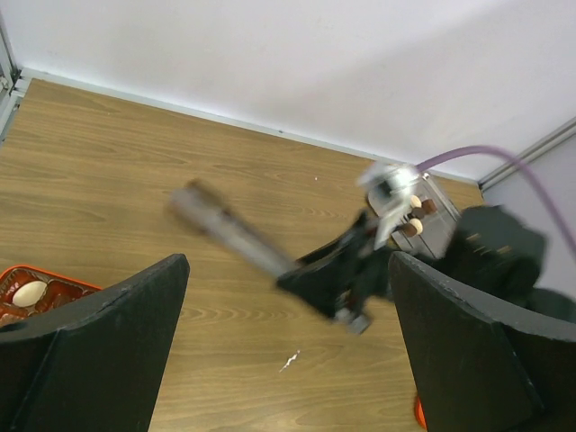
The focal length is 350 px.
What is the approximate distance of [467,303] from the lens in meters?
0.088

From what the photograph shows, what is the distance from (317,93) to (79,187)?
1.568 feet

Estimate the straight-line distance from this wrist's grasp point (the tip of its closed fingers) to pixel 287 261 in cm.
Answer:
25.2

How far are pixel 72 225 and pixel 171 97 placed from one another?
1.061ft

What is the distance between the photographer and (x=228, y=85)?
695mm

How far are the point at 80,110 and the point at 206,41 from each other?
259mm

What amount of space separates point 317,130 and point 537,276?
0.626 m

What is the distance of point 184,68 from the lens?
655 millimetres

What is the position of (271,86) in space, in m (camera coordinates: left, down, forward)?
(0.040, -0.265, 0.704)

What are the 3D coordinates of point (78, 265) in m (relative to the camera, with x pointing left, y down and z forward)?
(0.311, 0.068, 0.511)

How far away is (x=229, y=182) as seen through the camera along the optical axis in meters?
0.683

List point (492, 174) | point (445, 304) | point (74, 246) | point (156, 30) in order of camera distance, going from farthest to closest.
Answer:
1. point (492, 174)
2. point (156, 30)
3. point (74, 246)
4. point (445, 304)

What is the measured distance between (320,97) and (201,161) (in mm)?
284

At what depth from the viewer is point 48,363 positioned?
0.066 m

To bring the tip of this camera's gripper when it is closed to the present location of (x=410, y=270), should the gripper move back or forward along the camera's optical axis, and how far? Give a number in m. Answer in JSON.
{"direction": "back", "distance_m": 0.026}

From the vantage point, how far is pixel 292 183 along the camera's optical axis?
0.748 m

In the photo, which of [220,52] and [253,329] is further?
[220,52]

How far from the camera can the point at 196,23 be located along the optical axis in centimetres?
58.1

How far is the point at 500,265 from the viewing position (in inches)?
10.58

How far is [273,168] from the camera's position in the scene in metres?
0.744

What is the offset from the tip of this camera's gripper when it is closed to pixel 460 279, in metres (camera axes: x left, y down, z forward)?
(-0.146, 0.034, 0.149)

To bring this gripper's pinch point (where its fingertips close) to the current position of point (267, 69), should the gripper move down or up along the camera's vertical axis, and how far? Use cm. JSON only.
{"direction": "up", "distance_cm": 30.2}

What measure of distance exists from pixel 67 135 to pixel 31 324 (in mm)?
634

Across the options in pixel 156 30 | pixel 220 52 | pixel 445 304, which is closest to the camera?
pixel 445 304

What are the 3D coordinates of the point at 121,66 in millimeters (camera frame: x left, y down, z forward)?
(311, -281, 641)

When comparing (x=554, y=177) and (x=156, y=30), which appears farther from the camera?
(x=554, y=177)

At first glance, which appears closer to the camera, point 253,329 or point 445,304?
point 445,304
